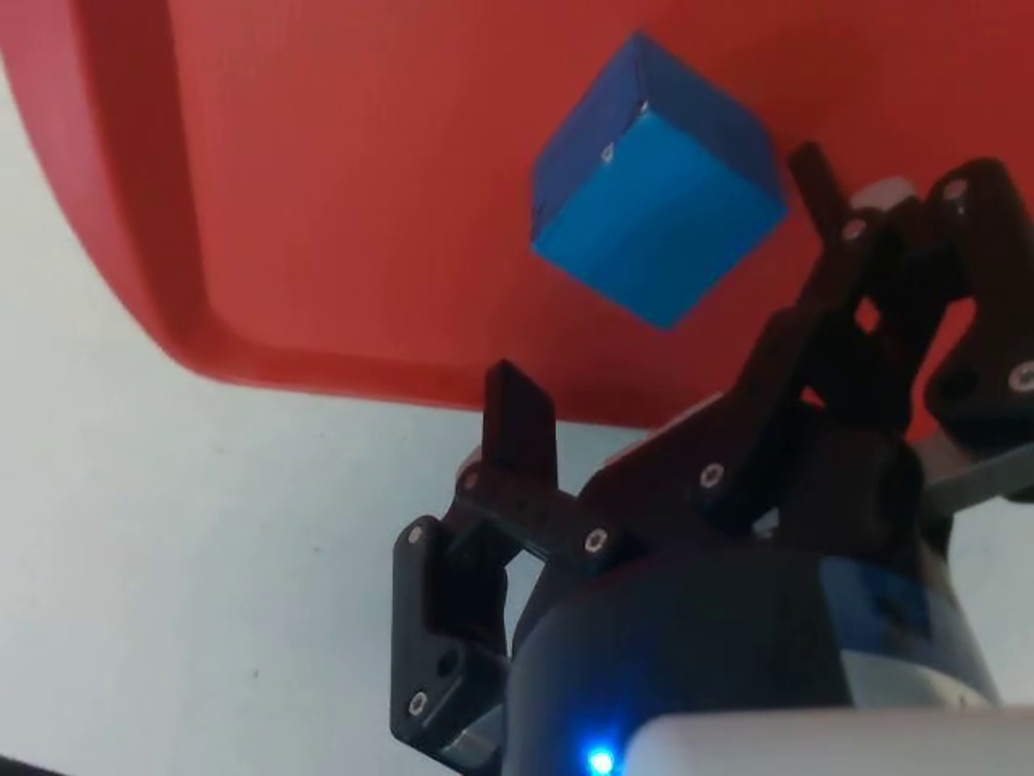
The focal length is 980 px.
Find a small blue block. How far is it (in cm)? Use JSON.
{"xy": [658, 189], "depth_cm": 24.9}
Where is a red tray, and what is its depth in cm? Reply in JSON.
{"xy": [288, 177], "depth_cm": 30.4}
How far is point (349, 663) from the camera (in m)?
0.503
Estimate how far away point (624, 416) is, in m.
0.369
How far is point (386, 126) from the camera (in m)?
0.291
